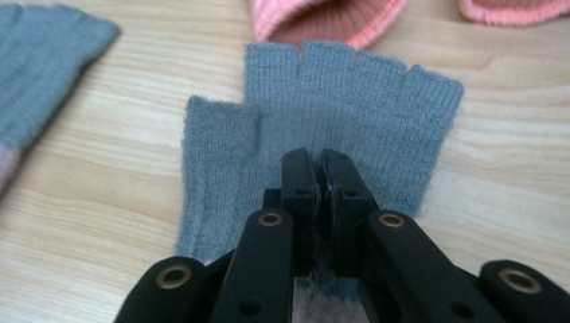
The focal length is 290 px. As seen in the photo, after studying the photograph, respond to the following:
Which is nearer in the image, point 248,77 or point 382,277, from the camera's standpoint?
point 382,277

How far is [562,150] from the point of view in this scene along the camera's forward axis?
0.15 m

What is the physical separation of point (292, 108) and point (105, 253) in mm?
115

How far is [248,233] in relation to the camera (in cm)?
6.7

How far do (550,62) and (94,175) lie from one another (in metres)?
0.27

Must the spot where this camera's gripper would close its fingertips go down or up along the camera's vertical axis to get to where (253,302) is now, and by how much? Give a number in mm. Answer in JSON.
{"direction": "down", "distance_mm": 17}

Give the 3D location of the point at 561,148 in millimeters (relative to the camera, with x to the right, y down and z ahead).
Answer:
(144, -6, 152)

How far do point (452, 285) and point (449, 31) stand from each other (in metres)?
0.19

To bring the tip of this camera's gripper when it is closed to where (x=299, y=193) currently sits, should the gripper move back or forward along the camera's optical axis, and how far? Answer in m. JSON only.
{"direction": "back", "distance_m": 0.032}

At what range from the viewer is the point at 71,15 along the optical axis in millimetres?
200

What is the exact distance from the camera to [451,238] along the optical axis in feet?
0.45

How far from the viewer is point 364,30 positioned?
168 millimetres

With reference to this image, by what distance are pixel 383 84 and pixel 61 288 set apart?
0.589ft

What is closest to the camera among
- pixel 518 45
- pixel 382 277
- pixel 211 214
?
pixel 382 277

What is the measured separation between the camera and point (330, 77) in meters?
0.14

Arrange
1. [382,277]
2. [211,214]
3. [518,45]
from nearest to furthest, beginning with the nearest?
1. [382,277]
2. [211,214]
3. [518,45]

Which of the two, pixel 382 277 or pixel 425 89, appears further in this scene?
pixel 425 89

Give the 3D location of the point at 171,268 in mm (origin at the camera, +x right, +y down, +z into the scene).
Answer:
(-22, 21, 58)

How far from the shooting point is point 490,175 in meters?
0.15

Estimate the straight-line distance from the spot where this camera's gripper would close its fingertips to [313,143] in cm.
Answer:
2.3

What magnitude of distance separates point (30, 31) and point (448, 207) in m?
0.28

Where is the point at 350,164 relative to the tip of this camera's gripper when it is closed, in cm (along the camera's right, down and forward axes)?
(1.2, -0.5, -1.8)

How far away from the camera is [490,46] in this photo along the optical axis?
0.594 feet

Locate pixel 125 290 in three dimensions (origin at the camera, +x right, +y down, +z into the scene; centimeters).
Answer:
(-7.4, 6.0, 13.4)

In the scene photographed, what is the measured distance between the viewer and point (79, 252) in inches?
5.59

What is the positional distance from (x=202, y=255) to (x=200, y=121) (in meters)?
0.06
